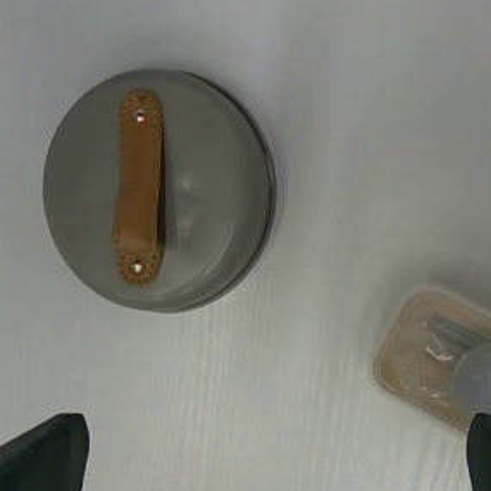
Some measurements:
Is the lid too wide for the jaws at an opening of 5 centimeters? yes
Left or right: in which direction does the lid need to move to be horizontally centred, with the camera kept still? right
